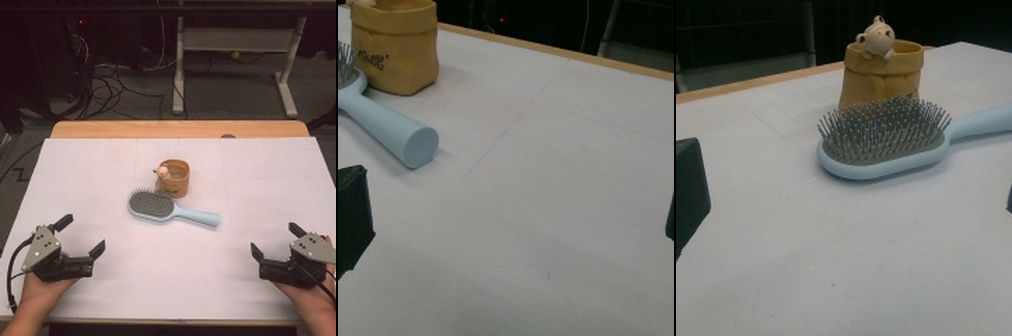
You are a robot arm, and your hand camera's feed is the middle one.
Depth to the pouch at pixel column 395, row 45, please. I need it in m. 0.261
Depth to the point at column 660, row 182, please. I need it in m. 0.223
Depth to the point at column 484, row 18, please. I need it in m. 1.849
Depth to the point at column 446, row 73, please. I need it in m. 0.342
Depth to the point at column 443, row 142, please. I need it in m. 0.238
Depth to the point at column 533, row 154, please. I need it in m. 0.237
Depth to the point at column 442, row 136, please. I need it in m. 0.245
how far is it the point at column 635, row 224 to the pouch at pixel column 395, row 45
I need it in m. 0.236
